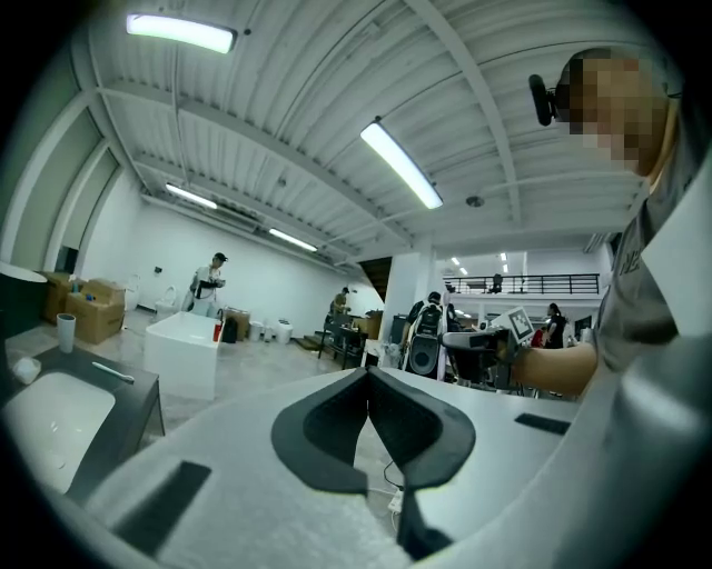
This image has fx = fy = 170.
- How far does the spot at (460, 142) lie from the point of view of this shot? Use m. Format: JSON
- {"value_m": 1.21}
- How far does the spot at (388, 266) lie from the point of view of this shot? Use m. Format: JSON
- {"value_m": 4.33}
- How far does the spot at (506, 345) lie from the point of view of this shot? Use m. Format: JSON
- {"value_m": 0.24}
- How far does the spot at (389, 236) lie from the point of view of this shot? Use m. Format: JSON
- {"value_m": 3.49}
- How far does the spot at (453, 192) lie from the point of view of this shot? Use m. Format: JSON
- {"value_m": 1.89}
- How far does the spot at (445, 220) lie from the point of view of this shot? Use m. Format: JSON
- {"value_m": 2.51}
